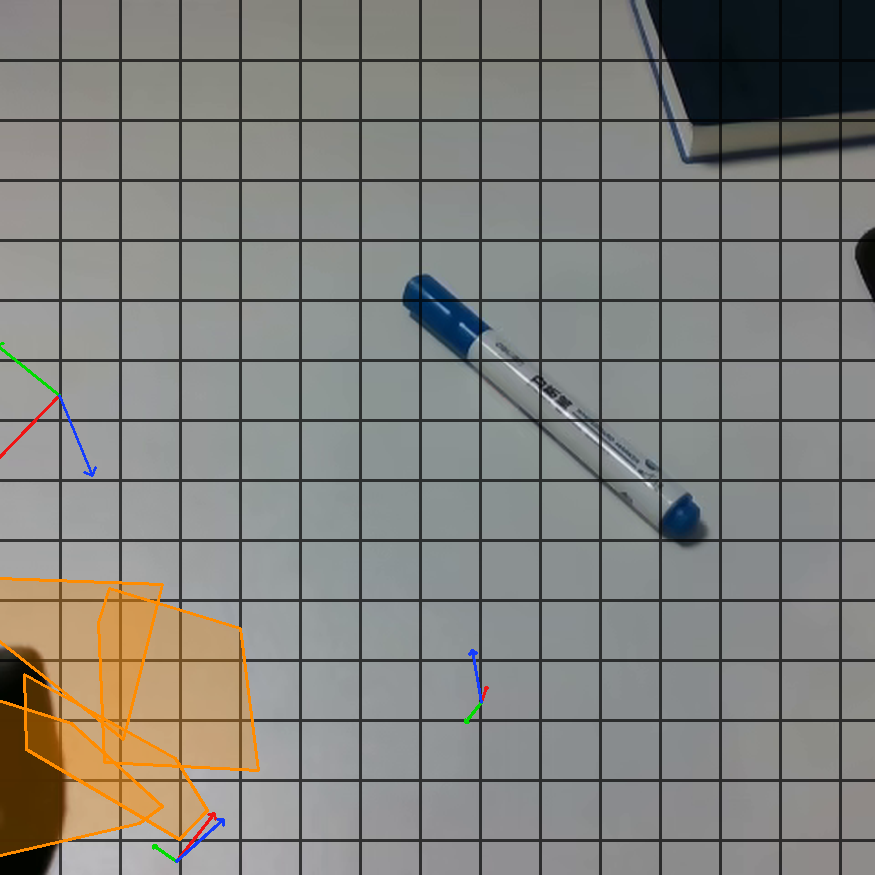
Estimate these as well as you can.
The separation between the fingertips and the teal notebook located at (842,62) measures 0.438 meters.
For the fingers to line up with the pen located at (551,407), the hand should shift 0.026 meters right.
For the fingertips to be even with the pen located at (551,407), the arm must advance 0.256 meters.
